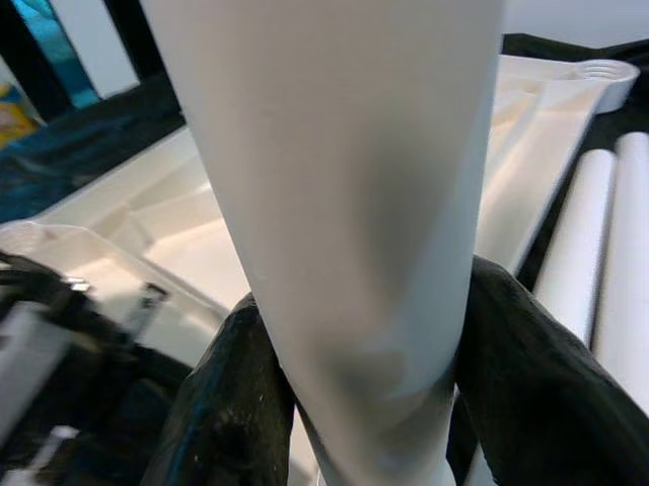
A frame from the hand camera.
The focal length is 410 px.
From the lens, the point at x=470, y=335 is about 6.8 cm away.
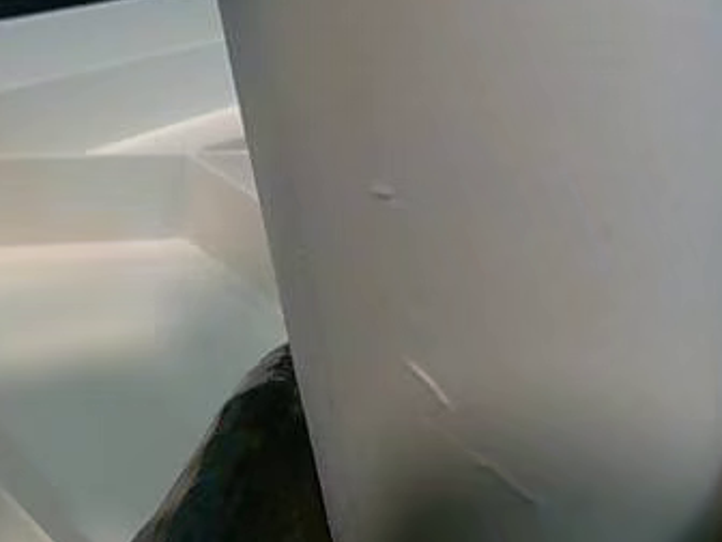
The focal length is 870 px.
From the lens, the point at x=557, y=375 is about 6.0 cm away.
